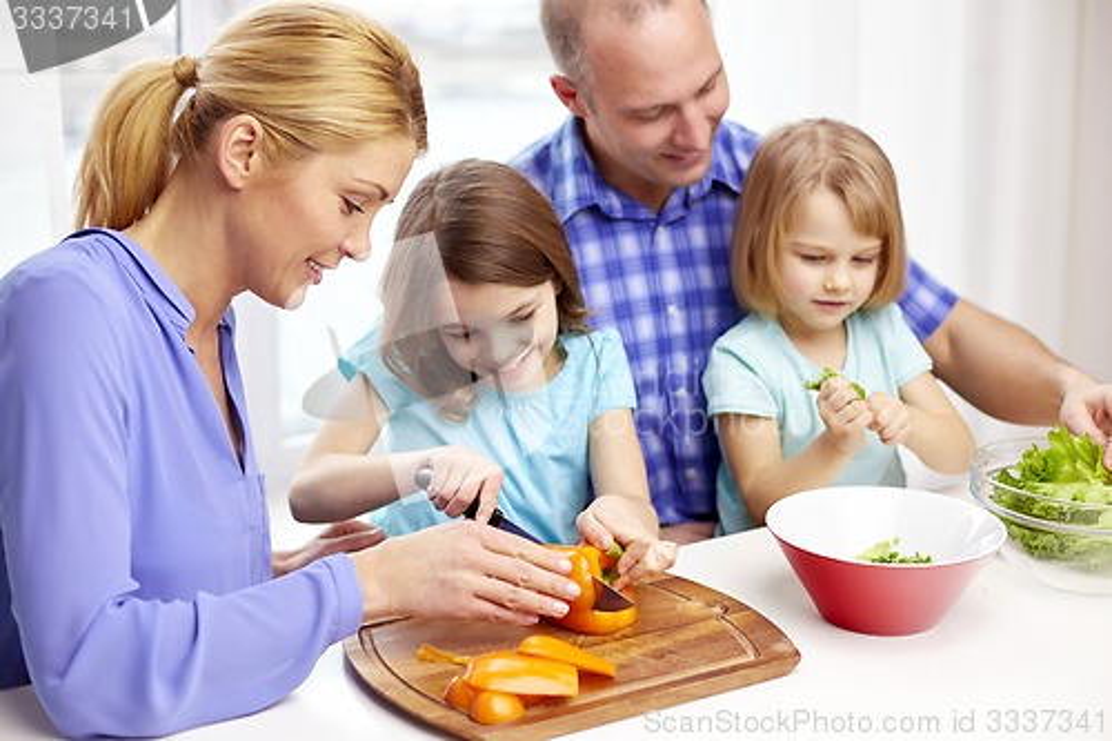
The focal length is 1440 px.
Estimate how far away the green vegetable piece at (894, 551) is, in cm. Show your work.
Opposite edges: (856, 557), (932, 557)
Physical size: about 7.0 cm
Size in the image = 932 - 856 = 76 px
Distance = focal length * physical size / size in the image = 1440 * 7.0 / 76 = 132.6 cm
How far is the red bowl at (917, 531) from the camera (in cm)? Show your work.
Opposite edges: (769, 531), (1006, 531)
Physical size: about 21.7 cm
Size in the image = 1006 - 769 = 237 px
Distance = focal length * physical size / size in the image = 1440 * 21.7 / 237 = 131.8 cm
